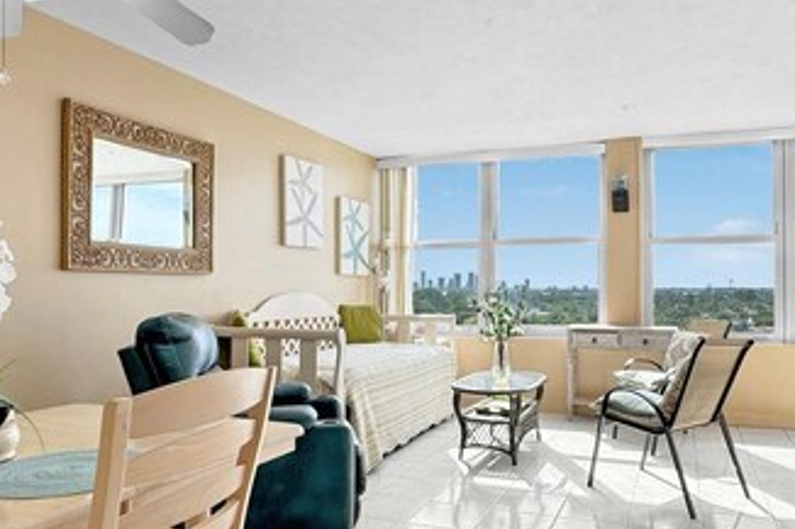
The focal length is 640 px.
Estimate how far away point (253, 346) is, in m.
3.923
